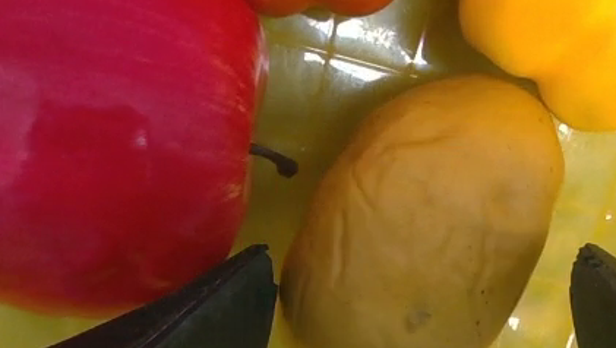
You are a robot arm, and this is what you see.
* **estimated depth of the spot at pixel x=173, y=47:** 4.4 inches
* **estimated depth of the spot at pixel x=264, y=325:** 5.7 inches
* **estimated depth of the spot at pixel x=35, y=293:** 4.8 inches
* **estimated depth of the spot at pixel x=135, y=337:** 3.8 inches
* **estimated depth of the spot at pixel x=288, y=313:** 5.6 inches
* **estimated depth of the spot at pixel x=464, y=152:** 5.2 inches
